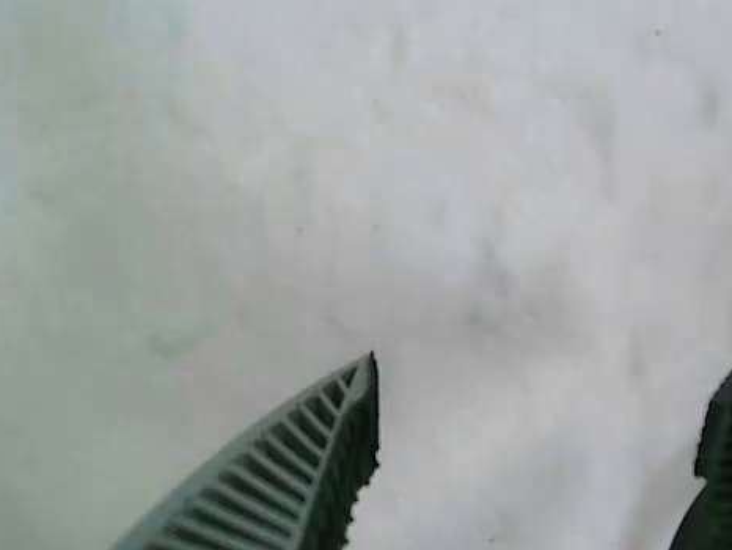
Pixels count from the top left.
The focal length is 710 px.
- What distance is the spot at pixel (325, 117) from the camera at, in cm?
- 15.0 centimetres.
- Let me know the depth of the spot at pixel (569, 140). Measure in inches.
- 5.6 inches.
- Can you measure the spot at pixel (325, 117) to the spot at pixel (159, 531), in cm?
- 8.9 centimetres.
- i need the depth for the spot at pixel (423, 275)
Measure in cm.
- 14.9 centimetres.
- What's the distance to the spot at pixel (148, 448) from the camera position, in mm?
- 162 millimetres.
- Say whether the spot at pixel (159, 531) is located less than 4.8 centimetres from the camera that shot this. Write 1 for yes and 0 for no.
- 0
